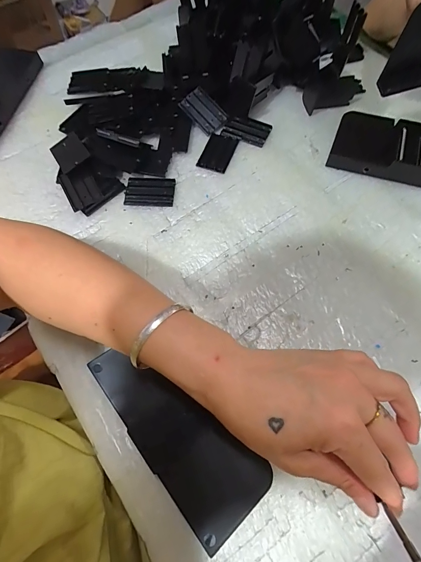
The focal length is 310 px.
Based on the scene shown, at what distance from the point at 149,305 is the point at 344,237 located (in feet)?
0.742

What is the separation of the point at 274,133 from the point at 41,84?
0.327 metres

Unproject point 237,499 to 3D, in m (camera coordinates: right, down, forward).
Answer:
(0.020, 0.160, 0.228)

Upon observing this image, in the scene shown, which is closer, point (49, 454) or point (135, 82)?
point (49, 454)

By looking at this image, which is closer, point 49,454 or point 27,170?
point 49,454

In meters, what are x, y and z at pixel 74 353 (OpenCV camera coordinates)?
(-0.125, 0.066, 0.286)

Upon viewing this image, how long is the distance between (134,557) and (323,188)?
427 mm

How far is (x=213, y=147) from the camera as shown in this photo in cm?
37.4

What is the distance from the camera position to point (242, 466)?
0.235 meters

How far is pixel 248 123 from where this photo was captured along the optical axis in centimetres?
37.7

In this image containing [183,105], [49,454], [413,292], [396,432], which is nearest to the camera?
[396,432]

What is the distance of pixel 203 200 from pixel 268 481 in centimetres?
27.0

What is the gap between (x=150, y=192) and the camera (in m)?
0.349

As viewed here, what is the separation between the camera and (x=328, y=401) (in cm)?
16.6

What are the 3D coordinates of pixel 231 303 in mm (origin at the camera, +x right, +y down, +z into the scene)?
(20, 22, 303)

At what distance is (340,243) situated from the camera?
0.326 m

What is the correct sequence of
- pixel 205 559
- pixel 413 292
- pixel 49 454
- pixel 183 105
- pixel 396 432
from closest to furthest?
pixel 396 432 < pixel 205 559 < pixel 49 454 < pixel 413 292 < pixel 183 105

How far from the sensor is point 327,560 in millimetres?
229

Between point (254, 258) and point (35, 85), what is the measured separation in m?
0.393

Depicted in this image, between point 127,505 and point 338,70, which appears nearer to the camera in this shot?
point 127,505

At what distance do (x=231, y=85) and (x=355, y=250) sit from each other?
24.6 cm

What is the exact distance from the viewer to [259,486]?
0.231 m

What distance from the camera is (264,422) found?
0.172 metres
